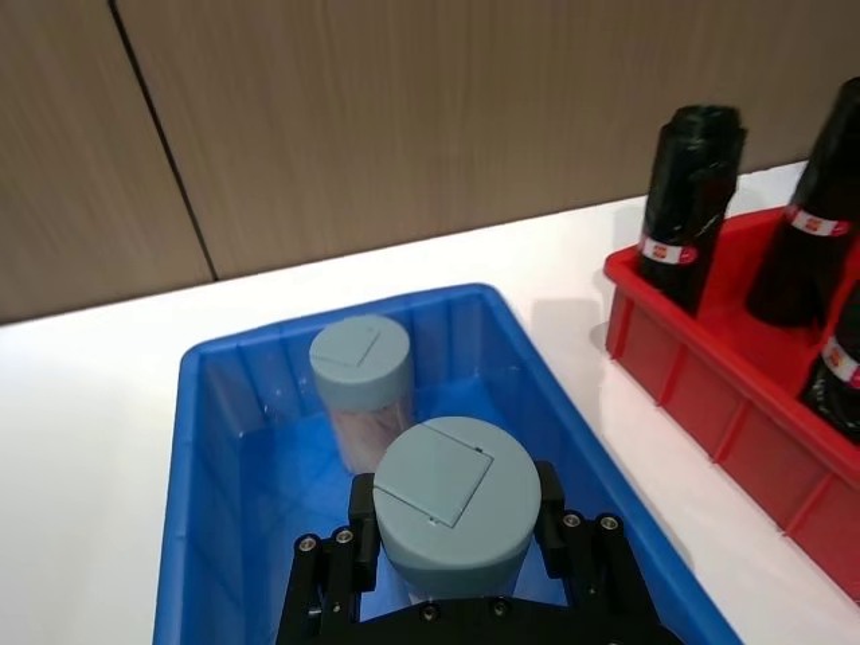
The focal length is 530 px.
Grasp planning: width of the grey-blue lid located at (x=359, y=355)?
4 cm
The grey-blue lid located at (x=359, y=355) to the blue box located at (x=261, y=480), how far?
10 cm
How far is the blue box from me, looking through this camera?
29 cm
